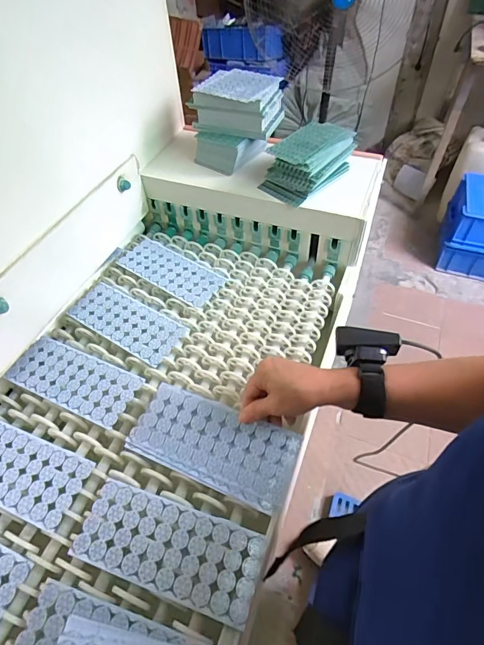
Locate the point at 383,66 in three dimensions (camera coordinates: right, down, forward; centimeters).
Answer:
(66.5, -120.3, 181.0)

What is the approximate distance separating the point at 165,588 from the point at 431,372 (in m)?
0.350

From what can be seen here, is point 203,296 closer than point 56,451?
No

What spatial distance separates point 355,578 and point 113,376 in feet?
1.223

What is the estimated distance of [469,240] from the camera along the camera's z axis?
179.1cm

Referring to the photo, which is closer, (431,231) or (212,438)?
(212,438)

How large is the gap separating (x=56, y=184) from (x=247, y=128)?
362 millimetres

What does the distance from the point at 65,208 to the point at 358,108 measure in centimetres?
209.5

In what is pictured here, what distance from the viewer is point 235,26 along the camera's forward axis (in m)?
2.268

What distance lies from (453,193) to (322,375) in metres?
1.972

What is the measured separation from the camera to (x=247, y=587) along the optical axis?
16.23 inches

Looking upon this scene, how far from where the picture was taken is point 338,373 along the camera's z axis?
45.5 cm

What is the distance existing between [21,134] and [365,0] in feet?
4.508

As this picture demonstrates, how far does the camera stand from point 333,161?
63.7 centimetres

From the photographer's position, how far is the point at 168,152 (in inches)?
30.43

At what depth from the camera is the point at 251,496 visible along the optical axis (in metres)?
0.461

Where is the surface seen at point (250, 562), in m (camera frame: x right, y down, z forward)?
(0.009, 0.242, 0.425)

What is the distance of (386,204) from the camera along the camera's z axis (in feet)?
7.673

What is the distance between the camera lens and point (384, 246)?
2132 mm

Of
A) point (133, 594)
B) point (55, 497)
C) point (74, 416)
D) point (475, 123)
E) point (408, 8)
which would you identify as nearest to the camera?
point (133, 594)

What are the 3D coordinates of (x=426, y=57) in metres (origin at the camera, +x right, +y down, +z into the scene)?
(0.976, -1.403, 2.038)

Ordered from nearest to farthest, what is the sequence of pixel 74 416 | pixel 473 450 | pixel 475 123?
1. pixel 473 450
2. pixel 74 416
3. pixel 475 123

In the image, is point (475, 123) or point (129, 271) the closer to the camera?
point (129, 271)
